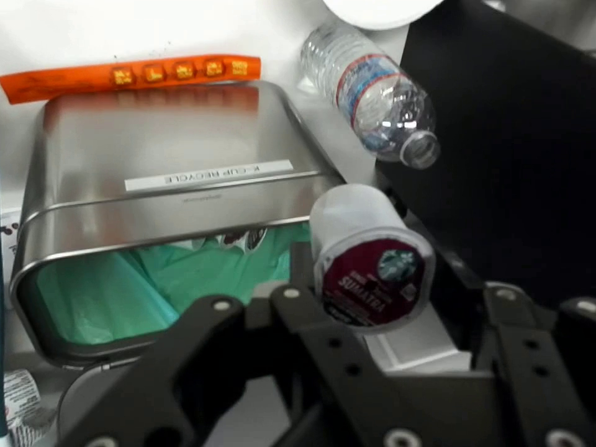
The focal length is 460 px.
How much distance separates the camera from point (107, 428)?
7.9 centimetres

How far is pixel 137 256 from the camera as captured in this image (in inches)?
15.46

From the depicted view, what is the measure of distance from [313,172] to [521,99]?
17.1cm

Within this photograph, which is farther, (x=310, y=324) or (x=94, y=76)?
(x=94, y=76)

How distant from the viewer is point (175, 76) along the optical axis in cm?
41.2

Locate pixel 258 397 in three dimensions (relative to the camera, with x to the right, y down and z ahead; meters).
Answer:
(-0.029, 0.130, 0.338)

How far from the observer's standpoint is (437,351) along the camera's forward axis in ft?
1.781

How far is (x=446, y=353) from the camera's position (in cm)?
54.2

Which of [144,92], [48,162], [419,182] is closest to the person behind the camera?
[48,162]

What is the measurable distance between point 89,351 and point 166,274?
0.087 metres

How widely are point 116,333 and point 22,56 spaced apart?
0.784ft

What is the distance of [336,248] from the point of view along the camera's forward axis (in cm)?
14.5

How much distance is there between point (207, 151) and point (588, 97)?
0.266m

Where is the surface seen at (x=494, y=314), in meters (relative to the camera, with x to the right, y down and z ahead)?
(0.050, 0.023, 0.117)

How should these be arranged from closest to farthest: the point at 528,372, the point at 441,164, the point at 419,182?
the point at 528,372 → the point at 441,164 → the point at 419,182

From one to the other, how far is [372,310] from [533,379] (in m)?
0.073

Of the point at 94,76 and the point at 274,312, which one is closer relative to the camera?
the point at 274,312

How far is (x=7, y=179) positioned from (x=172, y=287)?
207 mm

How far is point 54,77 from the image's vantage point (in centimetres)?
38.5

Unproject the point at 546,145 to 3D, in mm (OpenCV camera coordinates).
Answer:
(184, -58, 344)

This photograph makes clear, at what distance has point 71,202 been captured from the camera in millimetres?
289

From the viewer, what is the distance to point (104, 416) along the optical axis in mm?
81
